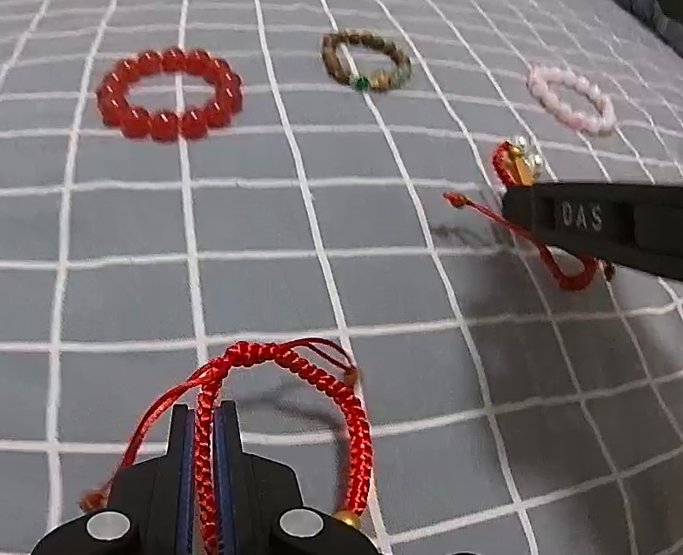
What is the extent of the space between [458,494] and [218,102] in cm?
19.9

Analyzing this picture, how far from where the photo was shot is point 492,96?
0.315 metres

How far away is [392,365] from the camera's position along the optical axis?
184 mm

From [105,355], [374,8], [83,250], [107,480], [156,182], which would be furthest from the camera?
[374,8]

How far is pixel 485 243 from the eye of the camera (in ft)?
0.766

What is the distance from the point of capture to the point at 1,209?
183 millimetres

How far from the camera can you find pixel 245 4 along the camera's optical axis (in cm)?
33.2

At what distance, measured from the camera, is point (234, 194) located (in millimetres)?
215

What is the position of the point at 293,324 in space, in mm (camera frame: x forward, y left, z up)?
(185, 16, -16)

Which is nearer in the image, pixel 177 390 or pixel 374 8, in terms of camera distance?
pixel 177 390

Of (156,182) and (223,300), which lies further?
(156,182)

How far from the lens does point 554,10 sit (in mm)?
485

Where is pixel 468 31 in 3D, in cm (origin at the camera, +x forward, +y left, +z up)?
(37.7, -10.7, 18.6)

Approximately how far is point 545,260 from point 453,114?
102 mm

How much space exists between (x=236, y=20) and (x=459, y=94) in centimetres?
14.7

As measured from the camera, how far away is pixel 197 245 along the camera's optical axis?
0.196 meters

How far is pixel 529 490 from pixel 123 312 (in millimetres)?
154
